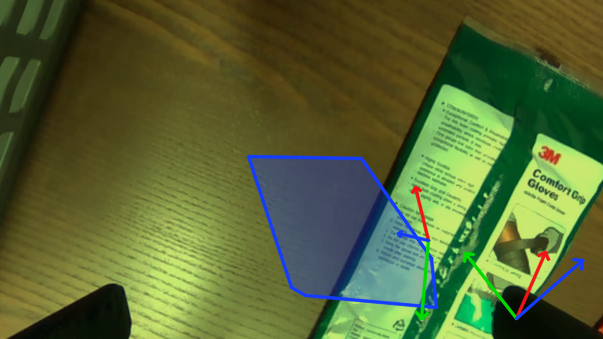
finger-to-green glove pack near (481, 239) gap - 20cm
